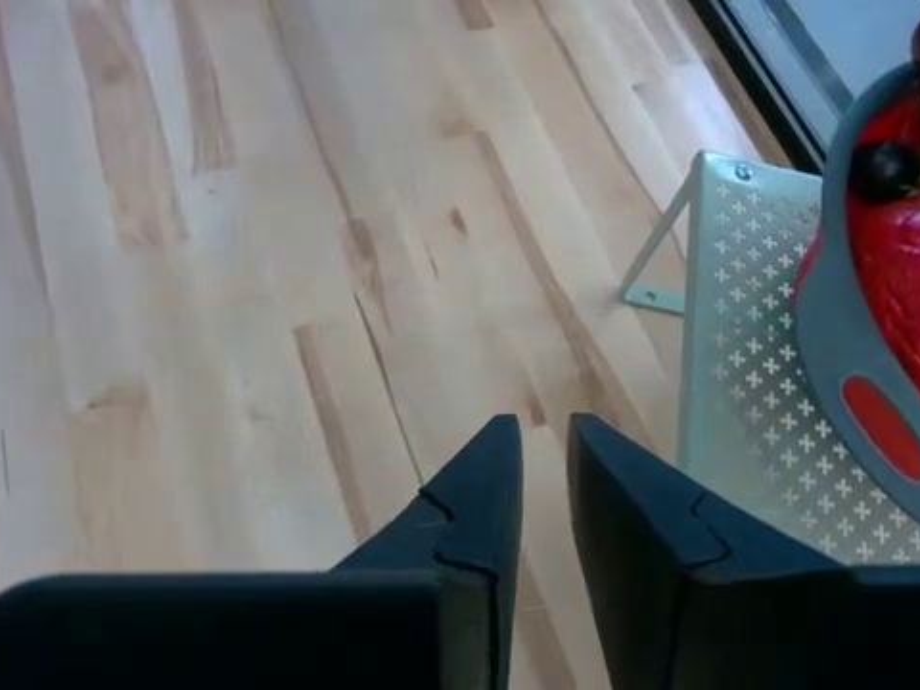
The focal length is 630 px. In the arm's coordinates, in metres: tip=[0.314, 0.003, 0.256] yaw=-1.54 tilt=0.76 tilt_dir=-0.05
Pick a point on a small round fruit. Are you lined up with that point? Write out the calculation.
Small round fruit: pixel (886, 163)
Going straight down, the gripper lands at: (479, 557)
Offset right in the picture ≈ 0.135 m
Offset up in the picture ≈ 0.122 m
Picture right, in the arm's axes = (cos(yaw), sin(yaw)) = (cos(-1.54), sin(-1.54)) = (0.031, -1.000)
Picture up, in the arm's axes = (-sin(yaw), cos(yaw)) = (1.000, 0.031)
Move = offset right * picture right + offset up * picture up = 0.135 * (0.031, -1.000) + 0.122 * (1.000, 0.031) = (0.126, -0.131) m
New position = tip + move = (0.314, 0.003) + (0.126, -0.131) = (0.440, -0.128) m
Distance to move = sqrt(0.126^2 + (-0.131)^2) = 0.182 m
Lined up (within 0.02 m)? 0.182 >= 0.02, so no
